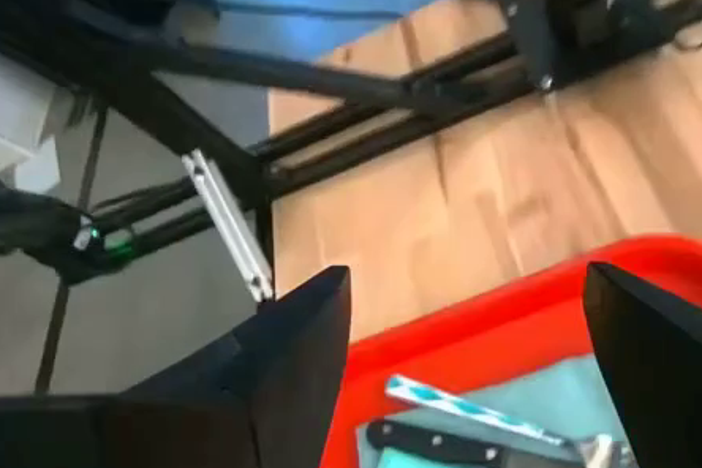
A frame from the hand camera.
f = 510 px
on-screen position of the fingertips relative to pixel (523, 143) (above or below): below
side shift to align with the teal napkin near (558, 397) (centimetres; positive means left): -8
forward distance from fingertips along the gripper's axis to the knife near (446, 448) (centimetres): 18
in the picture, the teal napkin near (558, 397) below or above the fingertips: below
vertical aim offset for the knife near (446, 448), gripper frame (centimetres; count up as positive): -23
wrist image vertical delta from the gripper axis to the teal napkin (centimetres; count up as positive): -20
